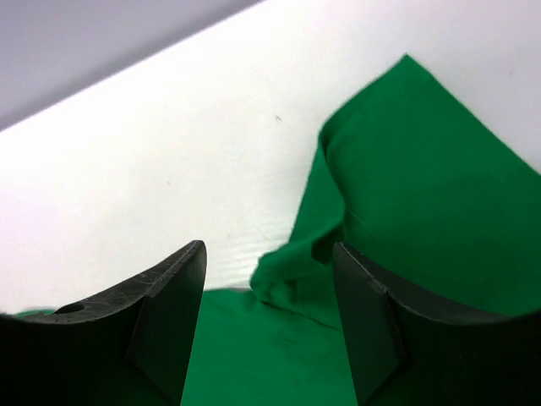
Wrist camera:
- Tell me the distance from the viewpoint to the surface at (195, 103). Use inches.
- 10.0 in
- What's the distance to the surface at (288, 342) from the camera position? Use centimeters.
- 20.6 cm
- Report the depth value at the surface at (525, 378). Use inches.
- 1.6 in
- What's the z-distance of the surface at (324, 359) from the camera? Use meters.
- 0.197 m
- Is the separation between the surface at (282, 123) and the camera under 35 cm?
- yes
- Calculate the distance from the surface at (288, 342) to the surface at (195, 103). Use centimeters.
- 18.2 cm
